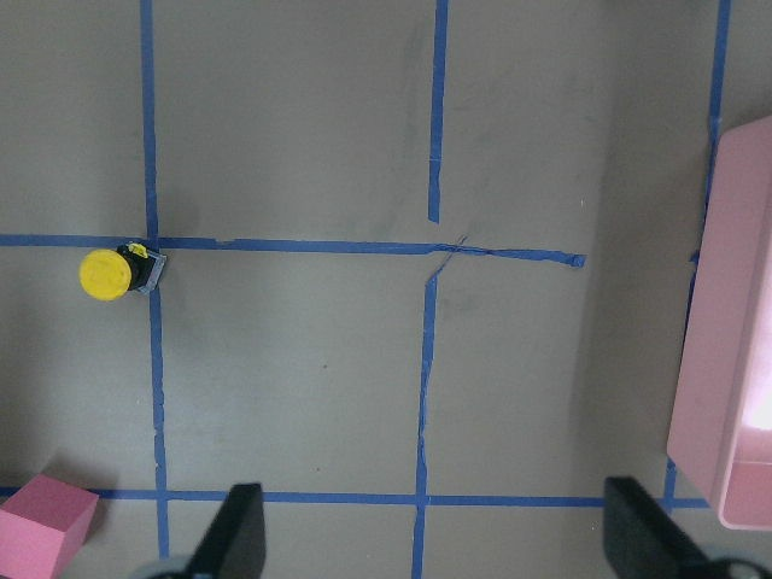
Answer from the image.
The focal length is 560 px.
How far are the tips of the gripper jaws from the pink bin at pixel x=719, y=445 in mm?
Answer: From the fingertips, the distance to the pink bin at pixel x=719, y=445 comes to 370 mm.
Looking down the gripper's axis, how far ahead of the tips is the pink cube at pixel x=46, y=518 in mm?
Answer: Looking down the gripper's axis, the fingertips are behind the pink cube at pixel x=46, y=518 by 285 mm.
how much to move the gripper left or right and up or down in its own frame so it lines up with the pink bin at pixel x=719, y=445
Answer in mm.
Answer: The sideways and vertical offset from the gripper's axis to the pink bin at pixel x=719, y=445 is 242 mm right and 90 mm down.
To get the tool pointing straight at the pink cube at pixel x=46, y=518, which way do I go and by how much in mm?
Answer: Pointing the fingers straight at the pink cube at pixel x=46, y=518 calls for a shift of 299 mm left and 162 mm down.
